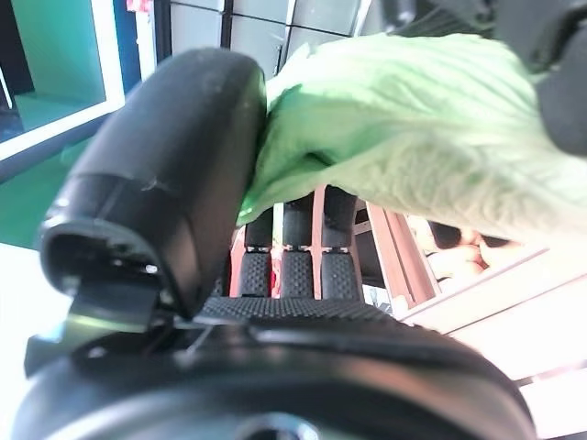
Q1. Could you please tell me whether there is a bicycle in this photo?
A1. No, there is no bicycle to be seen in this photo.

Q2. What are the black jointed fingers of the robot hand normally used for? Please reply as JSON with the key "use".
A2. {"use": "gripping and holding objects"}

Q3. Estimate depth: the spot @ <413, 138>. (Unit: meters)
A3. 0.088

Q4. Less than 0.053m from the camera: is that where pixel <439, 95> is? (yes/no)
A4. No.

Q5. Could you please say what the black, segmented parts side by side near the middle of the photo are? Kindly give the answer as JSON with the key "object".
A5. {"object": "robot fingers"}

